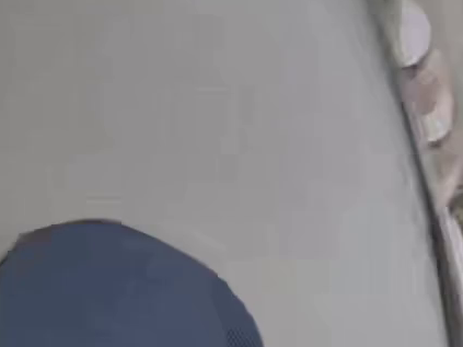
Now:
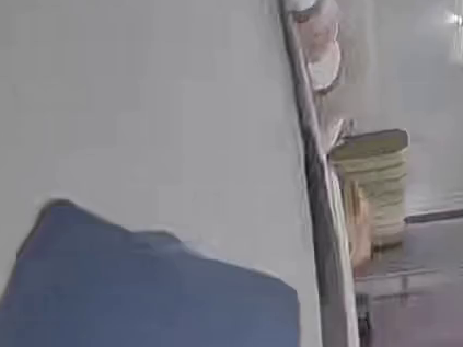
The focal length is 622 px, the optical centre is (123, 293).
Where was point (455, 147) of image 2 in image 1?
out of view
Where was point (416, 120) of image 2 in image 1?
out of view
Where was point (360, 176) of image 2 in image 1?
out of view
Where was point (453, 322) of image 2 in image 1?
out of view
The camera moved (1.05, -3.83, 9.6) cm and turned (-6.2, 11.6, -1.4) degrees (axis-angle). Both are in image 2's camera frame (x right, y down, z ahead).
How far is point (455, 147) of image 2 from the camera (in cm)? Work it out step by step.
Match in image 1: out of view, so can't triangulate
Depth by eye ~ 456.3 cm
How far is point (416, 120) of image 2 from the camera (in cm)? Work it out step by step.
Match in image 1: out of view, so can't triangulate
Depth by eye ~ 429.6 cm
